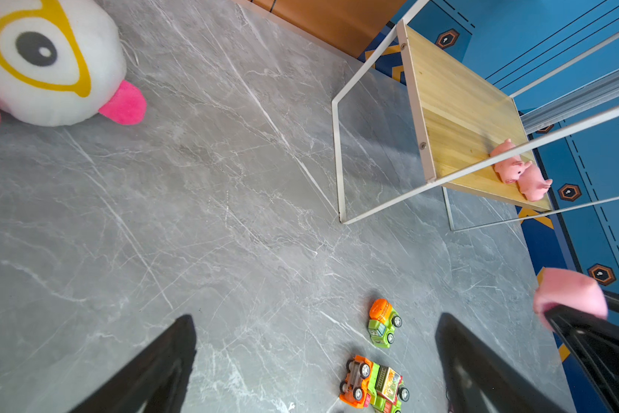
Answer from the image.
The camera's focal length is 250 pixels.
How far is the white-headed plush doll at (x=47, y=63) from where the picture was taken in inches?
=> About 7.2 in.
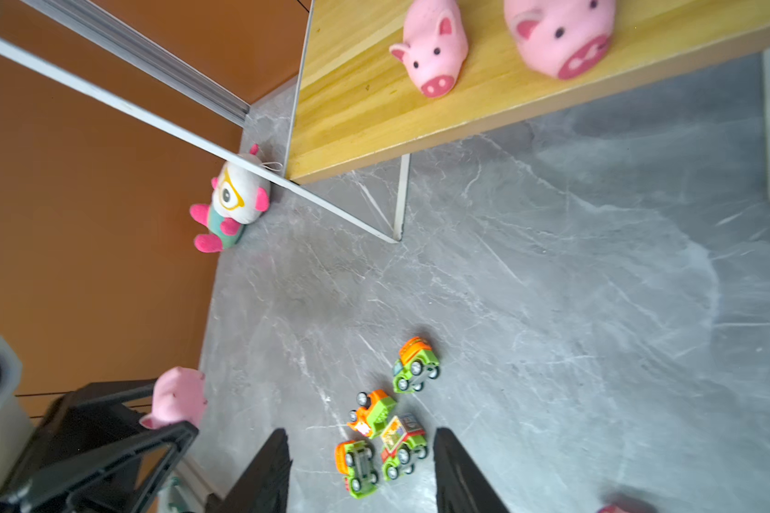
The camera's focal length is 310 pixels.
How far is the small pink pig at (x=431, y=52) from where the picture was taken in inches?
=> About 5.8 in.
